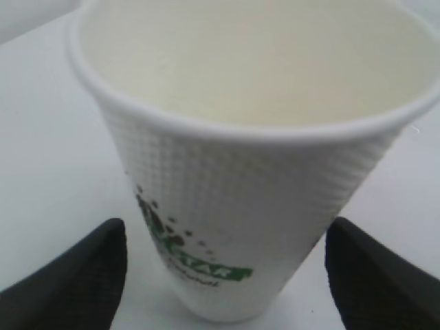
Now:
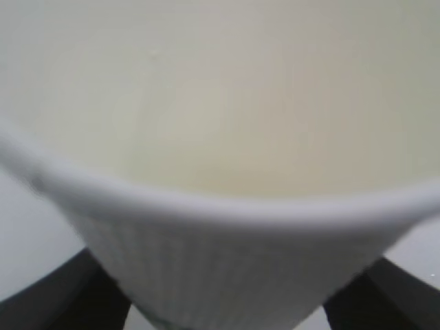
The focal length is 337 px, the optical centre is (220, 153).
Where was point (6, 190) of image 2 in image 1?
[85, 112]
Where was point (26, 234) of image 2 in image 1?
[102, 144]
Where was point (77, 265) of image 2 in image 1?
on the gripper
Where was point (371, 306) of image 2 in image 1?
on the gripper
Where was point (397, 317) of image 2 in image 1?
on the gripper
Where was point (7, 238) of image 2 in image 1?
[87, 144]
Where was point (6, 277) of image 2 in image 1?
[87, 170]
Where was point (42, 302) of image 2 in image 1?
on the gripper
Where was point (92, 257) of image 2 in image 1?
on the gripper
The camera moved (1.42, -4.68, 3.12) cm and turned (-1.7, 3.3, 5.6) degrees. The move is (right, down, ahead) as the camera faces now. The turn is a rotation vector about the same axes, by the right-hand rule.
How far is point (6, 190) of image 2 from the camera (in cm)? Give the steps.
In image 1: (85, 112)
Lens distortion: small
Corrected for the turn = (85, 112) rotated by (1.7, -3.3, -5.6) degrees = (57, 115)
Parallax in y = 115 − 190 = -75 px
Pixels from centre = 115 − 153 = -38 px
Depth = (focal length × move down − pixels from centre × move ahead) / parallax = (337 × (-4.68) − (-38) × 3.12) / (-75) = (-1577.16 − (-118.56)) / (-75) = -1458.6 / (-75) = 19.4 cm
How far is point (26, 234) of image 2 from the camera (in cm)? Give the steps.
In image 1: (102, 144)
Lens distortion: small
Corrected for the turn = (102, 144) rotated by (1.7, -3.3, -5.6) degrees = (79, 146)
Parallax in y = 146 − 234 = -88 px
Pixels from centre = 146 − 153 = -7 px
Depth = (focal length × move down − pixels from centre × move ahead) / parallax = (337 × (-4.68) − (-7) × 3.12) / (-88) = (-1577.16 − (-21.84)) / (-88) = -1555.32 / (-88) = 17.7 cm
